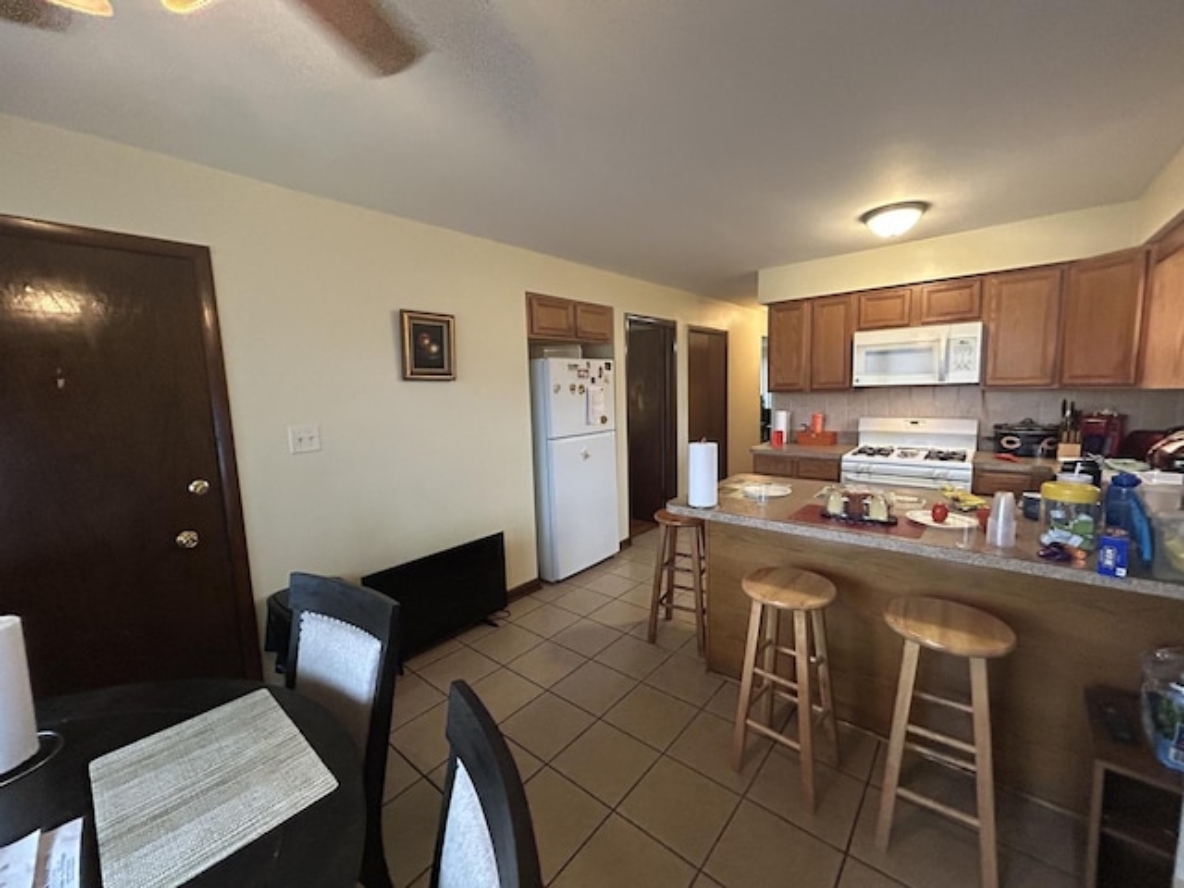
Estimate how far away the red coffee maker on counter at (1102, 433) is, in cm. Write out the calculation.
Edge pixels: (1079, 428), (1126, 428)
Actual size ≈ 28.8 cm
Size in the image = 1126 − 1079 = 47 px
Focal length ≈ 490 px
Depth = focal length × actual size ÷ size in the image = 490 × 28.8 ÷ 47 = 300.3 cm
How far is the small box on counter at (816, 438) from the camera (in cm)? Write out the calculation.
Edge pixels: (795, 436), (837, 438)
Actual size ≈ 34.9 cm
Size in the image = √((837 − 795)² + (438 − 436)²) = 42 px
Depth = focal length × actual size ÷ size in the image = 490 × 34.9 ÷ 42 = 407.2 cm
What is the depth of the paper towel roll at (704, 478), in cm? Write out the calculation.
Edge pixels: (703, 440), (702, 508)
Actual size ≈ 28.9 cm
Size in the image = √((703 − 702)² + (508 − 440)²) = 68 px
Depth = focal length × actual size ÷ size in the image = 490 × 28.9 ÷ 68 = 208.2 cm
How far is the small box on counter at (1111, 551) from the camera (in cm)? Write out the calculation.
Edge pixels: (1113, 529), (1113, 577)
Actual size ≈ 13.2 cm
Size in the image = 577 − 529 = 48 px
Depth = focal length × actual size ÷ size in the image = 490 × 13.2 ÷ 48 = 134.8 cm
